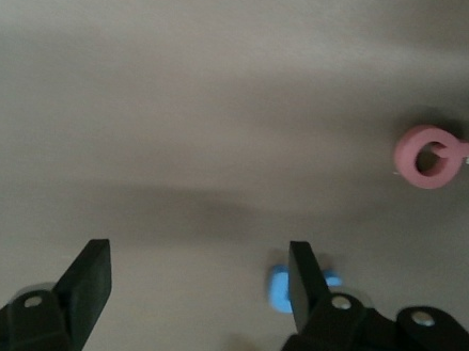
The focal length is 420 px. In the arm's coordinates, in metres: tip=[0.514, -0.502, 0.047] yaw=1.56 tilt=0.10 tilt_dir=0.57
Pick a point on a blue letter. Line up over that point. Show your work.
Blue letter: pixel (279, 288)
Going straight down, the gripper lands at: (199, 217)
Offset right in the picture: about 0.041 m
Offset up in the picture: about -0.037 m
Picture right, in the arm's axes = (cos(yaw), sin(yaw)) = (cos(1.56), sin(1.56)) = (0.011, 1.000)
Picture up, in the arm's axes = (-sin(yaw), cos(yaw)) = (-1.000, 0.011)
Move = offset right * picture right + offset up * picture up = 0.041 * (0.011, 1.000) + (-0.037) * (-1.000, 0.011) = (0.037, 0.041) m
Target = tip + move = (0.514, -0.502) + (0.037, 0.041) = (0.551, -0.461) m
Length of the move = sqrt(0.037^2 + 0.041^2) = 0.055 m
Lined up already (within 0.02 m)? 0.055 >= 0.02, so no
